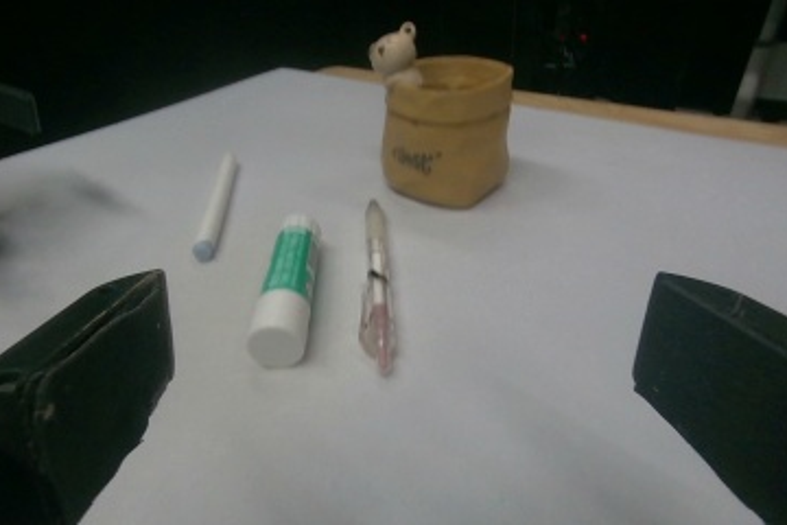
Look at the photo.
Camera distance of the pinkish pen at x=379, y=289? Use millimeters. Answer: 245 millimeters.
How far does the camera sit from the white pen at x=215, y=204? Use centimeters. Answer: 33.1 centimeters.
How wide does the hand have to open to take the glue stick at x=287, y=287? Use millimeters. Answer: 23 millimeters.
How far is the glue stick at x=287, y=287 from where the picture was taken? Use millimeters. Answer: 220 millimeters.
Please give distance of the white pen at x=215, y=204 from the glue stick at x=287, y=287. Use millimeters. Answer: 139 millimeters.
